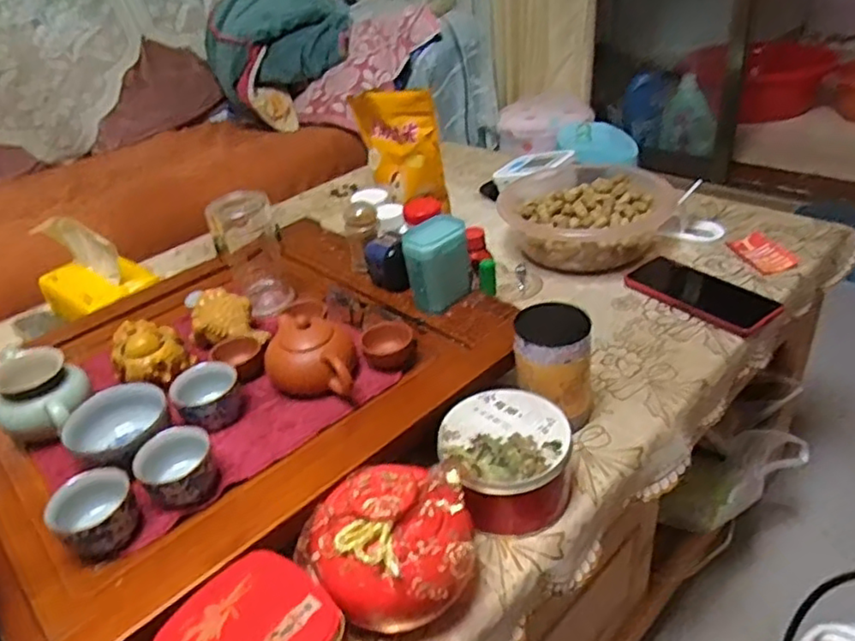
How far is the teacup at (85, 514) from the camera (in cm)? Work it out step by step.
Opposite edges: (43, 515), (140, 515)
True size: about 7.1 cm
Apparent size = 140 - 43 = 97 px
Focal length: about 640 px
Depth = focal length * true size / apparent size = 640 * 7.1 / 97 = 46.8 cm
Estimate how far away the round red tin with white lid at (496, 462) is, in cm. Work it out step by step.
Opposite edges: (504, 388), (504, 535)
True size: about 12.1 cm
Apparent size = 535 - 388 = 147 px
Depth = focal length * true size / apparent size = 640 * 12.1 / 147 = 52.7 cm
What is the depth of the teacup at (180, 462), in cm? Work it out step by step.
Opposite edges: (131, 467), (218, 467)
True size: about 6.6 cm
Apparent size = 218 - 131 = 87 px
Depth = focal length * true size / apparent size = 640 * 6.6 / 87 = 48.6 cm
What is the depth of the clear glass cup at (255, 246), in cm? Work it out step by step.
Opposite edges: (231, 192), (272, 315)
True size: about 14.4 cm
Apparent size = sqrt((272 - 231)^2 + (315 - 192)^2) = 130 px
Depth = focal length * true size / apparent size = 640 * 14.4 / 130 = 70.9 cm
